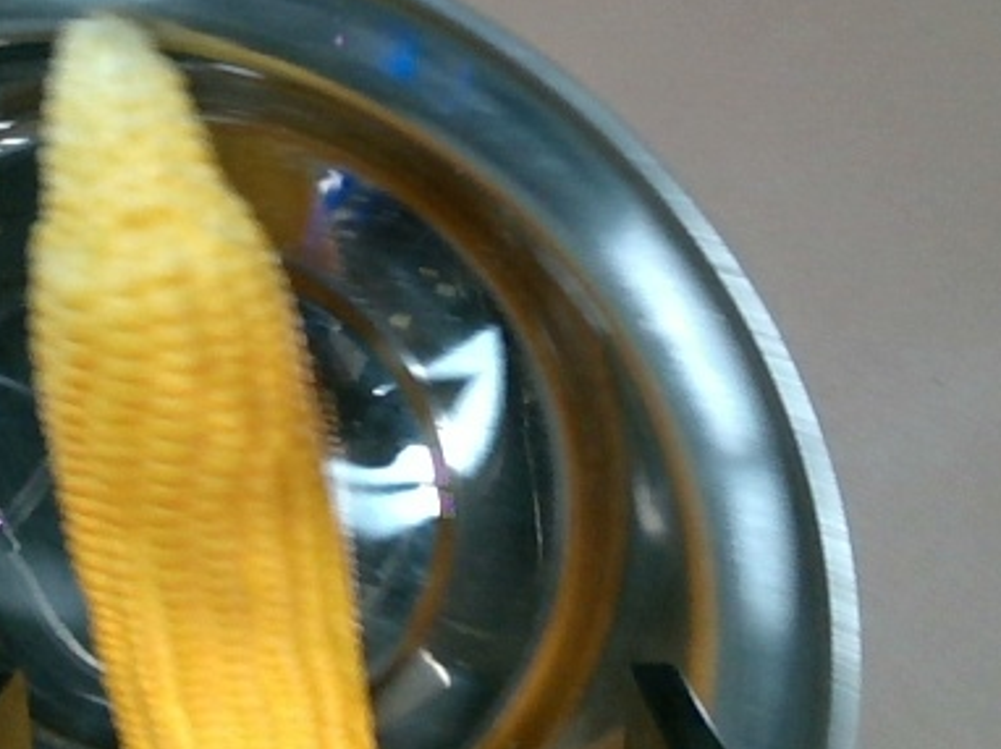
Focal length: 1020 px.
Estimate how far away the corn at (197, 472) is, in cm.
18.9
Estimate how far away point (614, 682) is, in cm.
27.5
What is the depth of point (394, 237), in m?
0.257
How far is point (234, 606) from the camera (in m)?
0.193
